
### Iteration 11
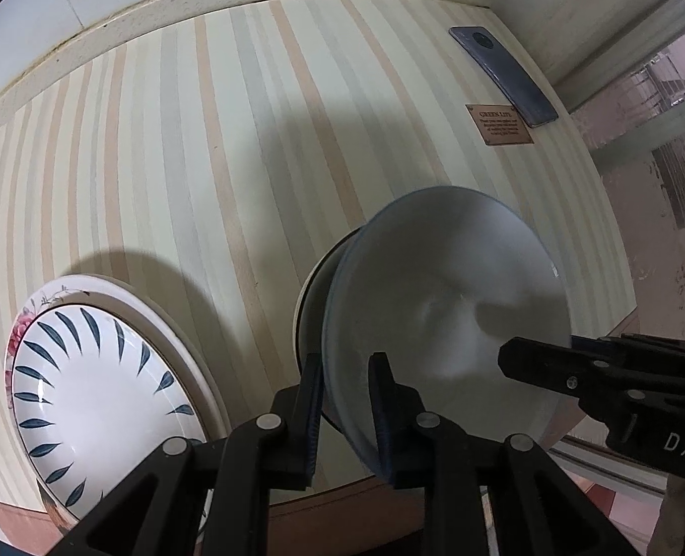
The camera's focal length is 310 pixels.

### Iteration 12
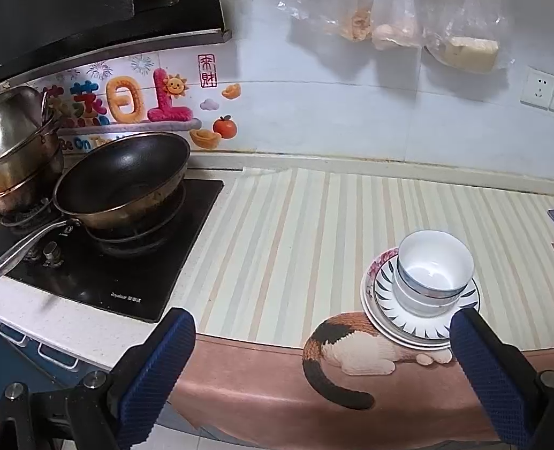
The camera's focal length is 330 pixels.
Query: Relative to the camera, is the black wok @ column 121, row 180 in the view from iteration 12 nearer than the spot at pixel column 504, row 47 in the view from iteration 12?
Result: Nope
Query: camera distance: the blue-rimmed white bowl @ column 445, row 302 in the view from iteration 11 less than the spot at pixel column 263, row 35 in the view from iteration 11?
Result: Yep
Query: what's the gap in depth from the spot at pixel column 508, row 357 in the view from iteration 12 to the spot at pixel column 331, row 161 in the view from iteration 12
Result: 0.707 meters
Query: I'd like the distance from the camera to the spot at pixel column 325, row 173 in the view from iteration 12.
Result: 0.799 meters
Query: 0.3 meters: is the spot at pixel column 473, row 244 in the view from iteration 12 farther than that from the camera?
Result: Yep
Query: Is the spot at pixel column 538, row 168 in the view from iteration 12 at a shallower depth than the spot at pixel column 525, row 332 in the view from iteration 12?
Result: Nope
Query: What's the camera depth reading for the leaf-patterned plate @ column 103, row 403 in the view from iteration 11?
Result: 0.159 meters
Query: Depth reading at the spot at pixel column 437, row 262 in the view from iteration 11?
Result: 0.141 meters
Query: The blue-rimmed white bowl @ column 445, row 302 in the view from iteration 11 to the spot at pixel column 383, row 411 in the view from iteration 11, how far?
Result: 0.083 meters
